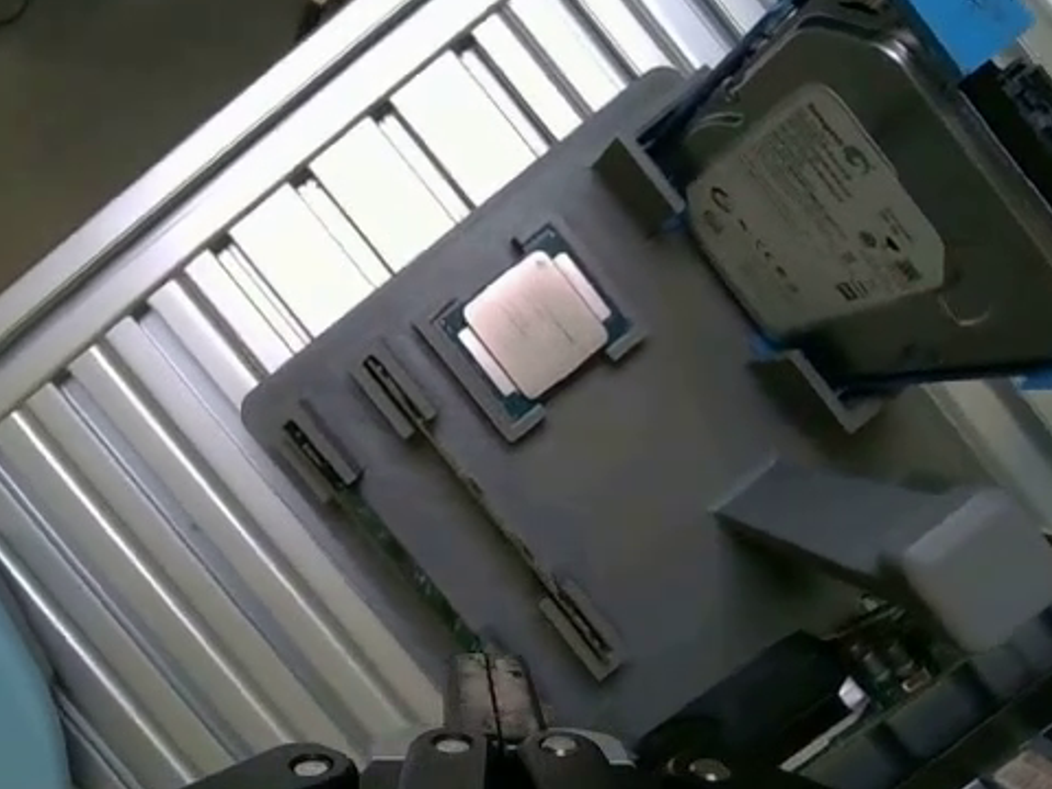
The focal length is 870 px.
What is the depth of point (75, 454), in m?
0.332
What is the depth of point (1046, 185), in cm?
17.2
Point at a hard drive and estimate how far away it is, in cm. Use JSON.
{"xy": [866, 215], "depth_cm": 21.7}
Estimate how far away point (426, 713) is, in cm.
33.3
